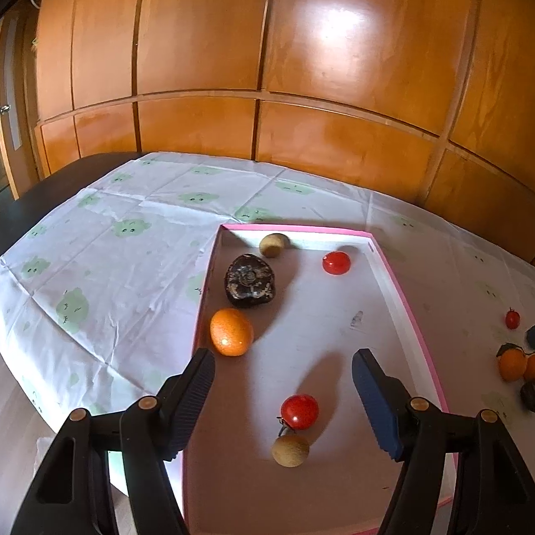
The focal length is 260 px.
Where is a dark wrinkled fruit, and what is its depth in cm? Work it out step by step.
Position in the image: (248, 279)
Edges: (242, 255), (255, 305)
Size in the image = √((255 - 242)² + (305 - 255)²) = 52 px
Physical size ≈ 4.9 cm
Distance = focal length · physical size / size in the image = 260 · 4.9 / 52 = 24.5 cm
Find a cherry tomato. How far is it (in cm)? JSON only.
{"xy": [299, 409], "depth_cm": 15.9}
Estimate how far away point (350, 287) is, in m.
0.278
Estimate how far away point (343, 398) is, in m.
0.189
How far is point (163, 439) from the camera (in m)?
0.060
